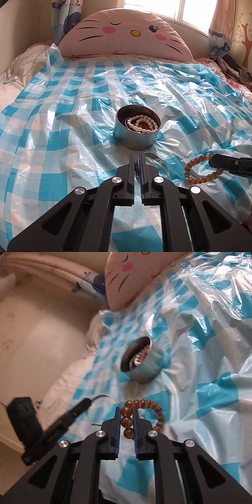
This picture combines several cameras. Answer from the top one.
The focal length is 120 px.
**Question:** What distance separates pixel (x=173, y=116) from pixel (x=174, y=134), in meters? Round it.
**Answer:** I get 0.06 meters.

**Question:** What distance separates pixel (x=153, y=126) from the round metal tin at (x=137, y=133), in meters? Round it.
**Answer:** I get 0.06 meters.

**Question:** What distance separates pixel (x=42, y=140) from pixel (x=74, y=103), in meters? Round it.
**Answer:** I get 0.15 meters.

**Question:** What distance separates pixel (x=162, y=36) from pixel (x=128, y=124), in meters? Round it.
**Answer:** I get 0.86 meters.

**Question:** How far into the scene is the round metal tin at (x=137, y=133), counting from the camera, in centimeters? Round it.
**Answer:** I'd say 21 centimeters.

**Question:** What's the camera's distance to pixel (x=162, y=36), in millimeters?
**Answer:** Around 702 millimeters.

